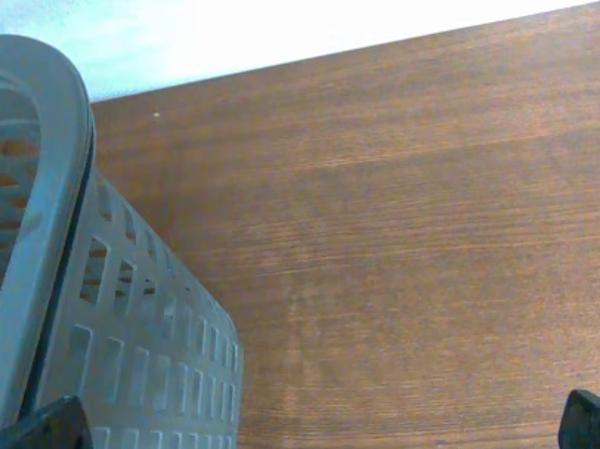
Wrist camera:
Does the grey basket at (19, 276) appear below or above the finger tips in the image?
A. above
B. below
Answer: A
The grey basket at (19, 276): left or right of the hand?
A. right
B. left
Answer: B
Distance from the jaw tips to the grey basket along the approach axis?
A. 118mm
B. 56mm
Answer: B
